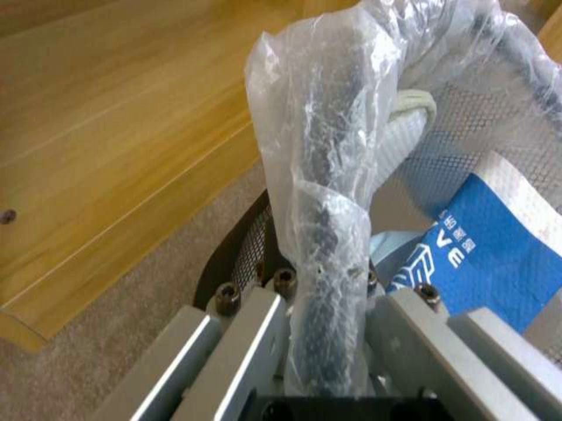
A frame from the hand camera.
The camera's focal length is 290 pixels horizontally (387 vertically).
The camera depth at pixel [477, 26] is 0.130 m.
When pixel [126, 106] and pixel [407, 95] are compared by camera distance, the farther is pixel [126, 106].
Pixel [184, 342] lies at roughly 0.079 m from the camera.
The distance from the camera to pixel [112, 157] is 0.346 m.
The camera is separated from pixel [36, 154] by 0.326 m.
